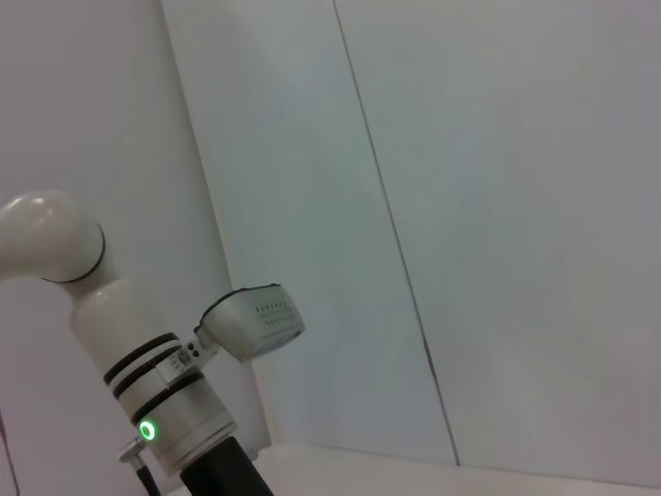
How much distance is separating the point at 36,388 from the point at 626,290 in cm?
74.5

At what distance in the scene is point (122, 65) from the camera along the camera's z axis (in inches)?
40.05

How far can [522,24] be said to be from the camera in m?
0.604

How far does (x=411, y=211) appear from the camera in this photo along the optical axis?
75.3cm

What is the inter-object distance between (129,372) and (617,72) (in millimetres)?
468

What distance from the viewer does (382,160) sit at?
0.778 m

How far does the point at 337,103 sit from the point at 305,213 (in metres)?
0.172

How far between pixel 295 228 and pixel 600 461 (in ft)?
1.680

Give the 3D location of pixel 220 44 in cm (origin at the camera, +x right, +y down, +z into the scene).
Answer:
(-18.7, -32.7, 100.3)

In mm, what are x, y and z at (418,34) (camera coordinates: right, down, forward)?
(91, -241, 703)

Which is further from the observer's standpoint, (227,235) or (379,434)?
(227,235)

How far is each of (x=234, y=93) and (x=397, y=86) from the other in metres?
0.352

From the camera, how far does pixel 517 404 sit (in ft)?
2.229

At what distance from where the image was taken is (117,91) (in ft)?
3.302

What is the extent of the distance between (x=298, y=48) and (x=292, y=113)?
0.292 ft

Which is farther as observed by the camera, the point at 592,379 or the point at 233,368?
the point at 233,368

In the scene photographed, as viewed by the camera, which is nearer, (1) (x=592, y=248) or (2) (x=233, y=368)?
(1) (x=592, y=248)

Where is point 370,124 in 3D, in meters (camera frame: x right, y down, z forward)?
(0.041, -0.157, 0.783)

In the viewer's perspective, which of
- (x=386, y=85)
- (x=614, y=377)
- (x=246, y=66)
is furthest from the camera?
(x=246, y=66)

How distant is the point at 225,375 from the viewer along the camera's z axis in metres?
1.060

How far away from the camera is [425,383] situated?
78.2cm

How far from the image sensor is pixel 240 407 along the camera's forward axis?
1071mm

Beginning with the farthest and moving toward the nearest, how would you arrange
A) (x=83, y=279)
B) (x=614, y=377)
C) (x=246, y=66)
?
1. (x=246, y=66)
2. (x=614, y=377)
3. (x=83, y=279)
